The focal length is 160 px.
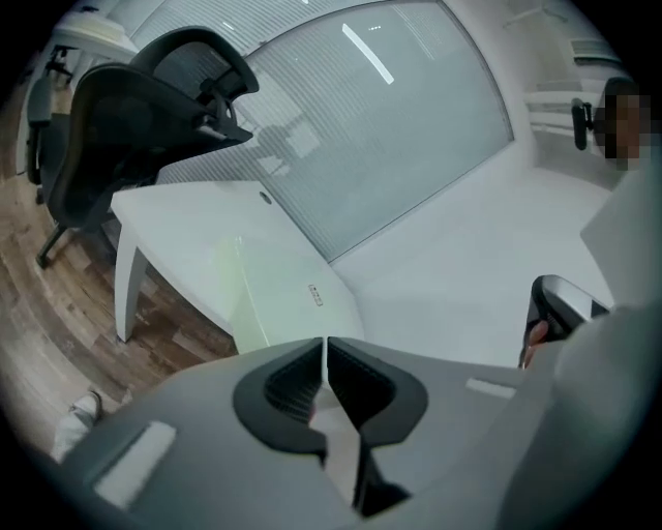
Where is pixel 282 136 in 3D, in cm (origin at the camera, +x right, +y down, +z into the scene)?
(-19.4, -53.5, 53.3)

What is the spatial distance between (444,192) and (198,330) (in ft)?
4.958

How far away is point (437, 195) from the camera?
711 millimetres

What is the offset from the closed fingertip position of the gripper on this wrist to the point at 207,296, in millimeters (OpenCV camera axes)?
(-169, -10, 64)

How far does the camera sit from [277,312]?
0.694 feet

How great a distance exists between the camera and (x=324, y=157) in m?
0.599

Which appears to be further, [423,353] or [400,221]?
[400,221]

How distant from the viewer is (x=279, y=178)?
0.628 metres

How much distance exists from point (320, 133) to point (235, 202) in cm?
47.5

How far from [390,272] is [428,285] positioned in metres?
0.252

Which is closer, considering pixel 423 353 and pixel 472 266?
pixel 423 353

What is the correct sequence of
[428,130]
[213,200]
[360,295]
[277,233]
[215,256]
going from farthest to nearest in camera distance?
[360,295] → [428,130] → [277,233] → [213,200] → [215,256]

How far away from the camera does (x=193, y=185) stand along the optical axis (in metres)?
0.244

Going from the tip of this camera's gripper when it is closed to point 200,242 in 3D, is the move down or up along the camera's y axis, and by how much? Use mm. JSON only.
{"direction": "up", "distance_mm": 87}

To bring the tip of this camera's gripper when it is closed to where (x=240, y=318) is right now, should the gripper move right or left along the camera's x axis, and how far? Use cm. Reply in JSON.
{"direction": "left", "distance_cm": 12.2}

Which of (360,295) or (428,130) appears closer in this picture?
(428,130)

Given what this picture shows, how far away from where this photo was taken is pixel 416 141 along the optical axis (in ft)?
1.868

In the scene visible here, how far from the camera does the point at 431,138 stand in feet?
1.831

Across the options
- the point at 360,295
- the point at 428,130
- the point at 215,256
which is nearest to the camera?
the point at 215,256

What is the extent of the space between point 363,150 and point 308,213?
384mm

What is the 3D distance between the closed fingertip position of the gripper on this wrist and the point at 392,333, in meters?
0.659

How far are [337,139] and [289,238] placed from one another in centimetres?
47.7

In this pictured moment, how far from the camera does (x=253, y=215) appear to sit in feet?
1.345

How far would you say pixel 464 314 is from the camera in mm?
493

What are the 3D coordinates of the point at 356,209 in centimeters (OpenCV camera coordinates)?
(13.3, -26.7, 73.9)

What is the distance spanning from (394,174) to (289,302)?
29.14 inches

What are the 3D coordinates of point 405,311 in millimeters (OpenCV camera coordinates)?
(363, 225, 681)
